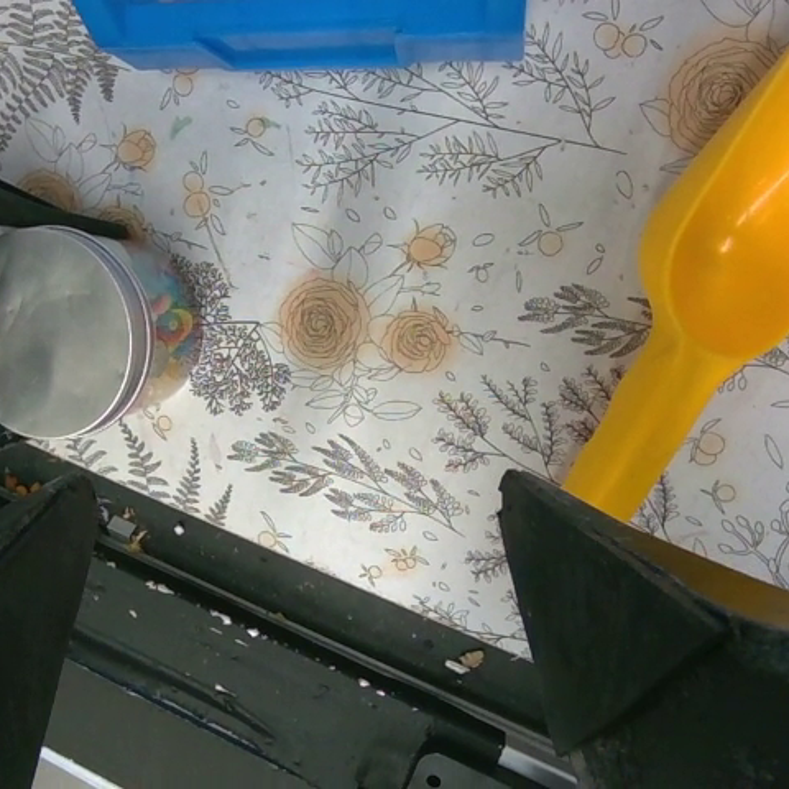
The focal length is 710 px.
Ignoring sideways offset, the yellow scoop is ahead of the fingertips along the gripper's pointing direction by 12 cm.
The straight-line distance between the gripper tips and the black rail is 22 cm.
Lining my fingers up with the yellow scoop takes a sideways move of 16 cm to the right.
